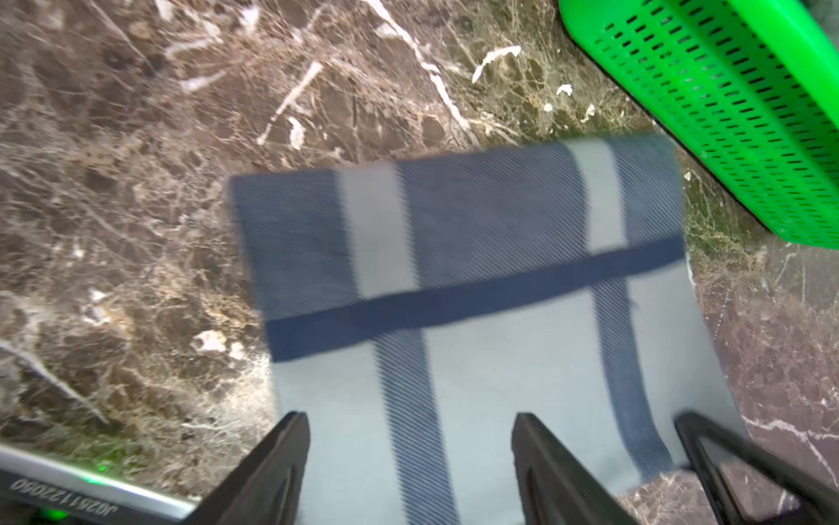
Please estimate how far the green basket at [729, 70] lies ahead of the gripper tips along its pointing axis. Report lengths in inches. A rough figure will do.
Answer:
5 in forward.
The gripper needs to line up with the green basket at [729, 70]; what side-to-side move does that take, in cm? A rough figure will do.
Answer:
That's 17 cm to the right.
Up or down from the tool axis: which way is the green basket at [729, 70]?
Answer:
Shift up.
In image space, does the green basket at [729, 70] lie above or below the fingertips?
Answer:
The green basket at [729, 70] appears above the fingertips in the image.
